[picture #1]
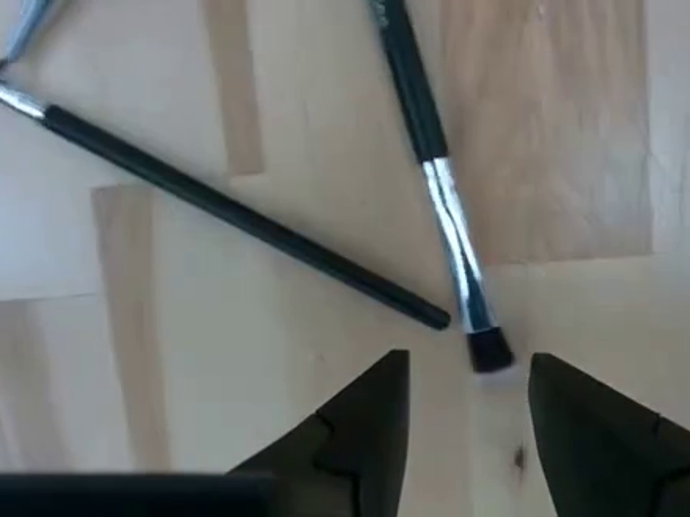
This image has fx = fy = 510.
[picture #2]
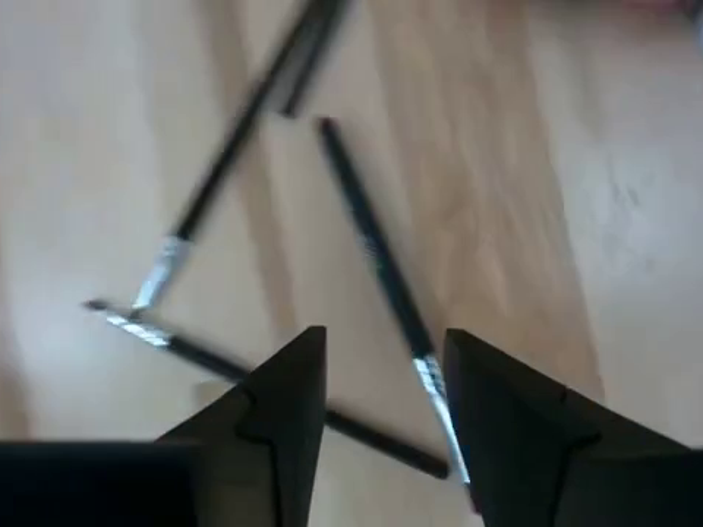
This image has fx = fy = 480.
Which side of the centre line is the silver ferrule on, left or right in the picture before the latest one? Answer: Right.
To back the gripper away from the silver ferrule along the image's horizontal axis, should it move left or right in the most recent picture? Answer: Right.
